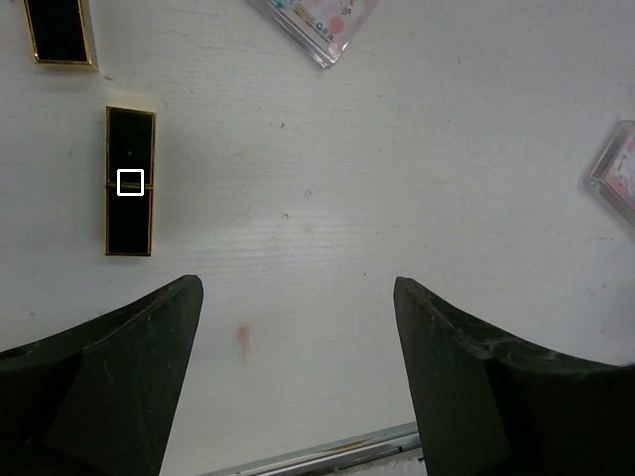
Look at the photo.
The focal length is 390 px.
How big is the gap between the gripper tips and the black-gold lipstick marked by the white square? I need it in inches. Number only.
4.2
